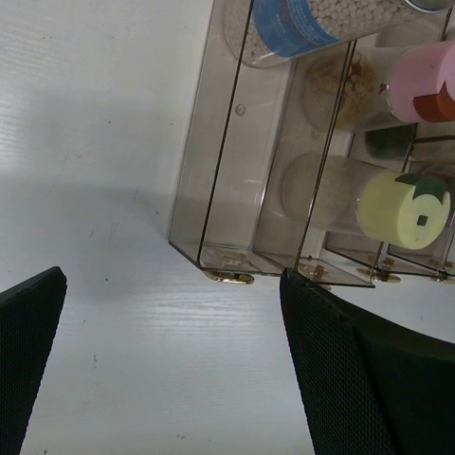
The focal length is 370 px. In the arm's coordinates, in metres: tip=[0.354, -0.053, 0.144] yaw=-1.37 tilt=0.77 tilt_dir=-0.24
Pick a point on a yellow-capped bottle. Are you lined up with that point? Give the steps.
Yellow-capped bottle: at (403, 209)
Spot straight below the gripper: (107, 219)
Error right in the image: about 0.157 m
Error up in the image: about 0.016 m
Image right, in the arm's axes = (cos(yaw), sin(yaw)) = (cos(-1.37), sin(-1.37)) = (0.199, -0.980)
Image up, in the arm's axes = (-sin(yaw), cos(yaw)) = (0.980, 0.199)
Move = error right * image right + error up * image up = 0.157 * (0.199, -0.980) + 0.016 * (0.980, 0.199) = (0.047, -0.151) m
Goal = tip + move = (0.354, -0.053) + (0.047, -0.151) = (0.401, -0.204) m
Distance to move = sqrt(0.047^2 + (-0.151)^2) = 0.158 m
Lined up (within 0.02 m)? 0.158 >= 0.02, so no
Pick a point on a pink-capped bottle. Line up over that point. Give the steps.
Pink-capped bottle: at (436, 81)
Spot straight below the gripper: (107, 219)
Error right in the image: about 0.167 m
Error up in the image: about 0.089 m
Image right, in the arm's axes = (cos(yaw), sin(yaw)) = (cos(-1.37), sin(-1.37)) = (0.199, -0.980)
Image up, in the arm's axes = (-sin(yaw), cos(yaw)) = (0.980, 0.199)
Move = error right * image right + error up * image up = 0.167 * (0.199, -0.980) + 0.089 * (0.980, 0.199) = (0.120, -0.146) m
Goal = tip + move = (0.354, -0.053) + (0.120, -0.146) = (0.474, -0.199) m
Distance to move = sqrt(0.120^2 + (-0.146)^2) = 0.189 m
Lined up before moving (within 0.02 m)? 0.189 >= 0.02, so no
